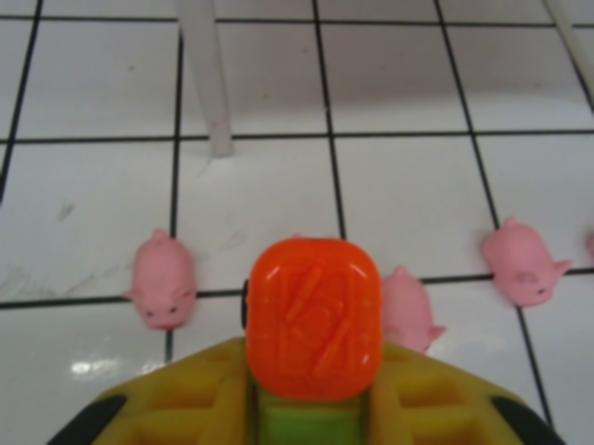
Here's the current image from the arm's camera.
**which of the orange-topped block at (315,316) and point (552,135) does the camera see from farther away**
point (552,135)

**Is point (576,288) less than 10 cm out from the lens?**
no

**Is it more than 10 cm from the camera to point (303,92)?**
yes

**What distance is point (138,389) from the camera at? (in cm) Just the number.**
6.6

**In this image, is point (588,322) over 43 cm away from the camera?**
no

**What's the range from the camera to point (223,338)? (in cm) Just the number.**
19.6

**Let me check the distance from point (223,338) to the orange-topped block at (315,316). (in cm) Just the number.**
14.1

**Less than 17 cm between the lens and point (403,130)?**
no

